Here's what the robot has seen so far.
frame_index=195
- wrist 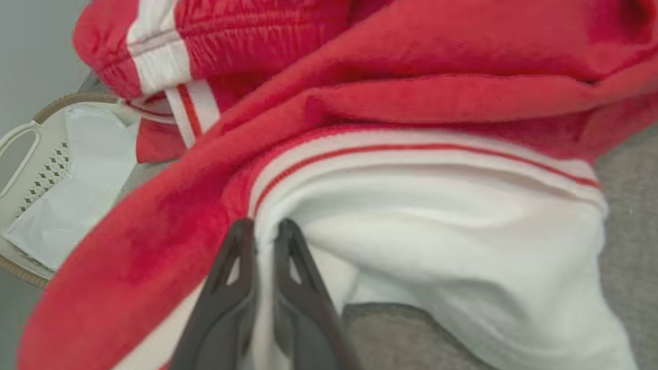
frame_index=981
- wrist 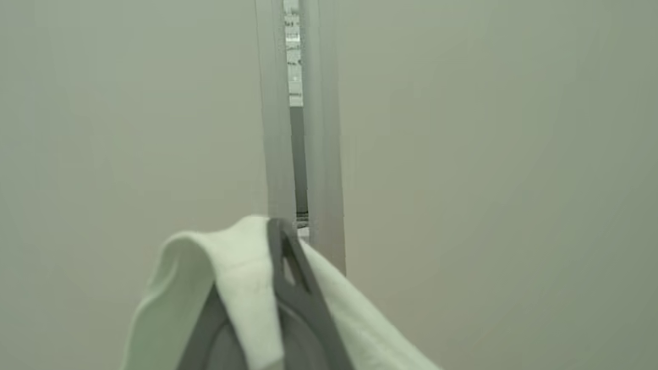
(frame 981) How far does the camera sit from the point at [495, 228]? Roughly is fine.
Roughly 0.53m.
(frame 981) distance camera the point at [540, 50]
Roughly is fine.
That's 0.54m.
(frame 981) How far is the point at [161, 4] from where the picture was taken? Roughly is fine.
It's roughly 0.38m from the lens.
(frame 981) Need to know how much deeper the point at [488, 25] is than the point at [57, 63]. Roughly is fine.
By about 0.17m.
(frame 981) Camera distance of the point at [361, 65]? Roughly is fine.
The depth is 0.45m.
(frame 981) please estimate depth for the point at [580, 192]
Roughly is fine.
0.57m from the camera.
